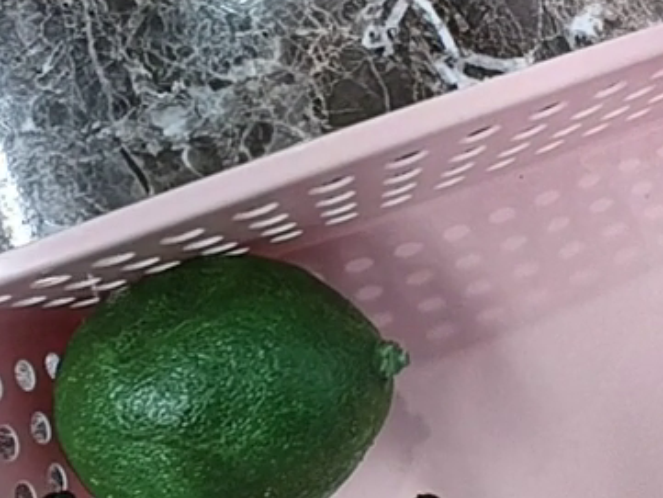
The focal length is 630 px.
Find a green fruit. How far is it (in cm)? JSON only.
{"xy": [223, 399], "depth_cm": 11.7}
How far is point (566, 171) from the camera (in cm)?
17.0
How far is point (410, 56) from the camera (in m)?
0.185
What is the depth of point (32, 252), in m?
0.110
